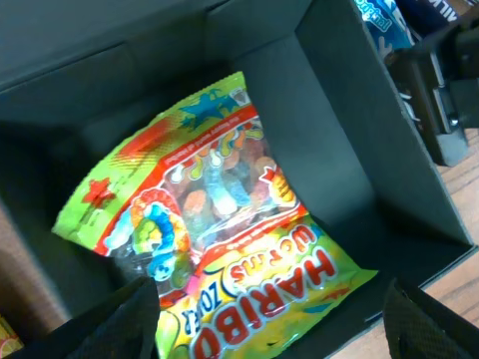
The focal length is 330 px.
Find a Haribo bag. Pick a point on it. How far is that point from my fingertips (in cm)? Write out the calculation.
Where the fingertips would meet: at (265, 294), depth ≈ 9.5 cm
Haribo bag: at (185, 207), depth ≈ 19.8 cm
Ahead = object depth - fingertip depth = 19.8 - 9.5 = 10.3 cm
Right of the fingertips ≈ -5.0 cm
Down from the fingertips ≈ -1.7 cm
Straight-line distance = √(ahead² + right² + down²) = √(10.3² + (-5.0)² + (-1.7)²) = 11.6 cm
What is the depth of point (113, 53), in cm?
14.8
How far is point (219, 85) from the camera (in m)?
0.204
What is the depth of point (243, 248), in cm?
20.8
